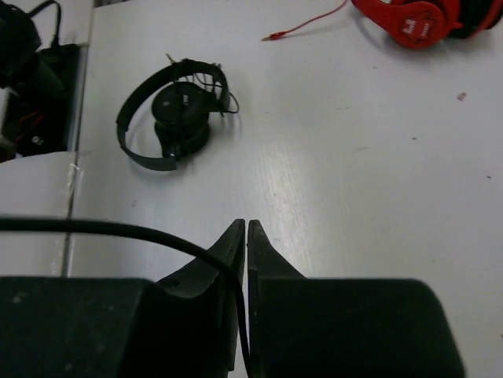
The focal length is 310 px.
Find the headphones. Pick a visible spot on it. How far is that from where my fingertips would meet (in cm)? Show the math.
Where the fingertips would meet: pixel (246, 226), depth ≈ 14.9 cm
Headphones: pixel (182, 106), depth ≈ 36.3 cm
Forward = object depth − fingertip depth = 36.3 − 14.9 = 21.4 cm
Right of the fingertips ≈ -8.3 cm
Down from the fingertips ≈ -11.3 cm
Straight-line distance = √(forward² + right² + down²) = √(21.4² + (-8.3)² + (-11.3)²) = 25.6 cm
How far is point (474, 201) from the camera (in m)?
0.348
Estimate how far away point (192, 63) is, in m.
0.410
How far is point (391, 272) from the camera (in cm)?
32.8
